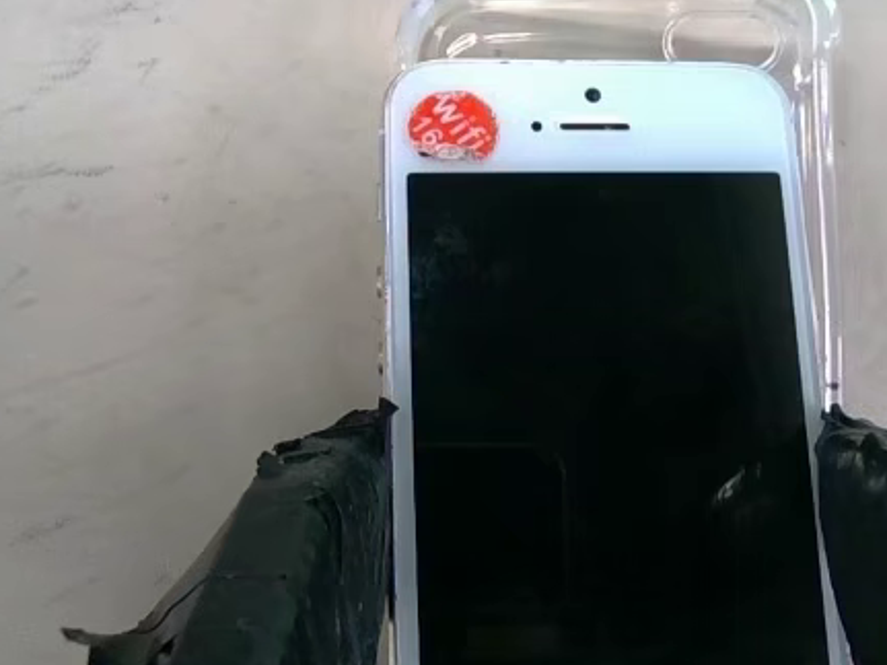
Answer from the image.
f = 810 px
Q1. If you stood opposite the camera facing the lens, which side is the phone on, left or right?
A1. Left

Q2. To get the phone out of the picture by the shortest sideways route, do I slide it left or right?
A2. Right

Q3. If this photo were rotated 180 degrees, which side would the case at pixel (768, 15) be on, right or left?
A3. Left

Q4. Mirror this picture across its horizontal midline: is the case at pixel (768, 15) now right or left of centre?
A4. Right

